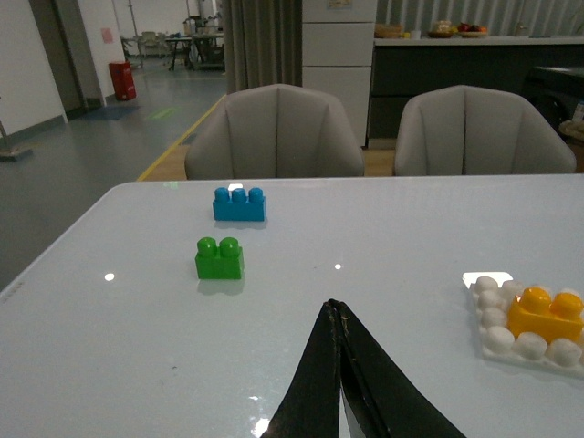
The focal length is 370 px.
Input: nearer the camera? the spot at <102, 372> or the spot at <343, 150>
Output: The spot at <102, 372>.
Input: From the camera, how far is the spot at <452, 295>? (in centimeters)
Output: Approximately 50.5 cm.
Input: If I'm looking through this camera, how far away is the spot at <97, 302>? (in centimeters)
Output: Approximately 50.8 cm.
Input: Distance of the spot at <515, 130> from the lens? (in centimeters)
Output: Approximately 103.6 cm.
